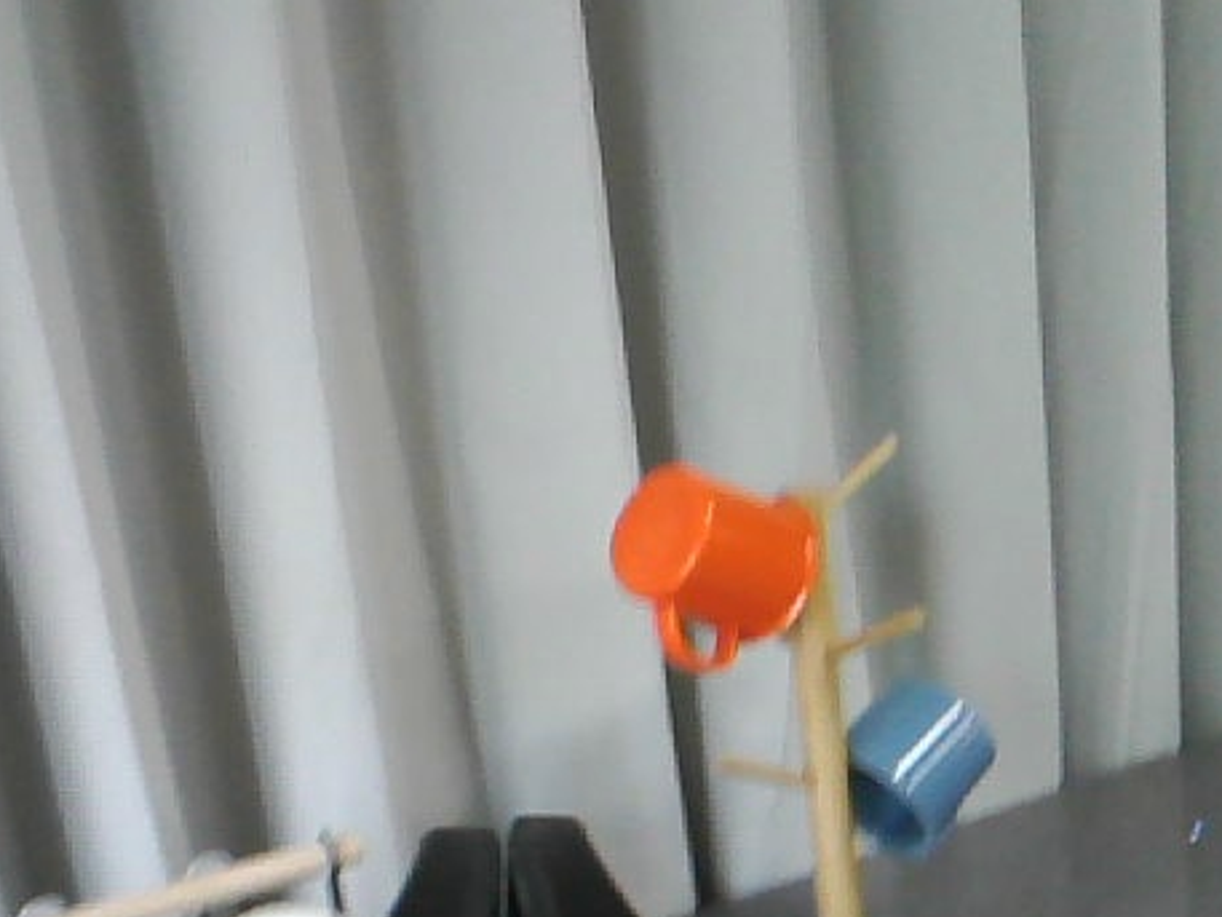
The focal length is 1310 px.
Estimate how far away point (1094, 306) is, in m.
0.886
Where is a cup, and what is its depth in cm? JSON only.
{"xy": [723, 557], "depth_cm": 57.1}
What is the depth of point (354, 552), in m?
0.679
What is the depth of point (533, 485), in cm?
72.7
